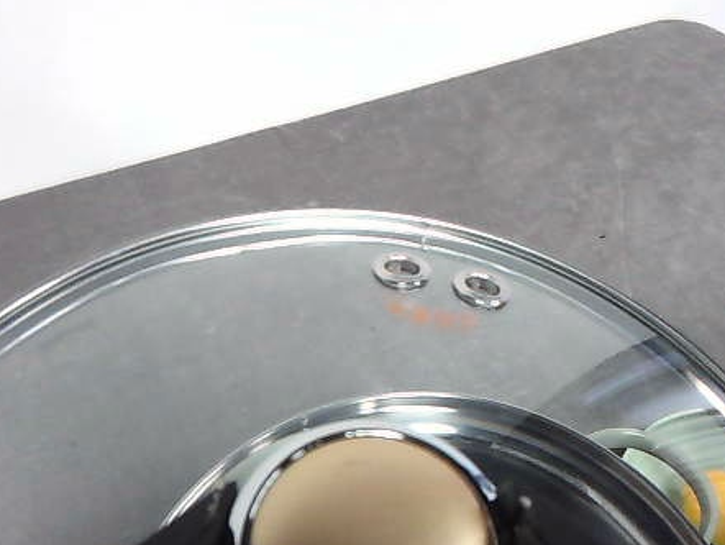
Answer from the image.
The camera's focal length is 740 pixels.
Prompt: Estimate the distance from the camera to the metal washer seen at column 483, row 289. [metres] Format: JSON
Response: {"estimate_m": 0.194}

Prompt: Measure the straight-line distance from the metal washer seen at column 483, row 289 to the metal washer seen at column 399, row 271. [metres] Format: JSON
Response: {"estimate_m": 0.022}

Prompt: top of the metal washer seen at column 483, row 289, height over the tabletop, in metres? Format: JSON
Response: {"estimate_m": 0.288}

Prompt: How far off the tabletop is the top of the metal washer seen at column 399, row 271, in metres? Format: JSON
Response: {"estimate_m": 0.291}

